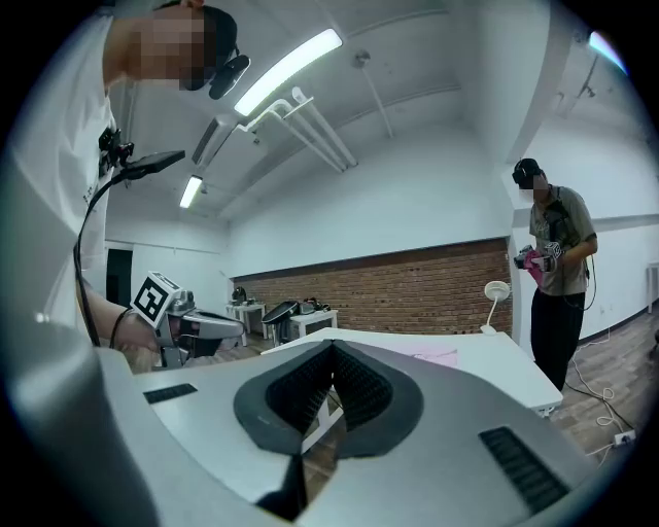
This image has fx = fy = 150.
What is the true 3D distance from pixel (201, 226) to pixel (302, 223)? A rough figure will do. 3.1 m
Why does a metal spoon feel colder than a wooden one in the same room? Metal conducts heat away from your hand faster than wood does.
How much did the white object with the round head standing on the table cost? I can't tell its price from the photo.
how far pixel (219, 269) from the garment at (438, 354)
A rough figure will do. 4.8 m
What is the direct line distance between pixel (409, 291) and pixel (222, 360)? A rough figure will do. 2.8 m
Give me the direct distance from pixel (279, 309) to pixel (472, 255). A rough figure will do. 2.3 m
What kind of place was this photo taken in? It was taken indoors, in a large room with white walls, a low brick section and a wood-look floor.
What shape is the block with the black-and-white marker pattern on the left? It is shaped like a cube.
